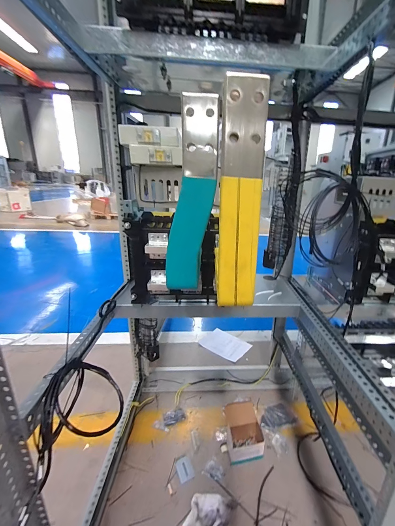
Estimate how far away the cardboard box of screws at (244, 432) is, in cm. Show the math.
Opposite edges: (239, 401), (249, 461)
Actual size ≈ 23.3 cm
Size in pixels = √((249 - 239)² + (461 - 401)²) = 61 px
Focal length ≈ 250 px
Depth = focal length × actual size / size in pixels = 250 × 23.3 / 61 = 95.5 cm
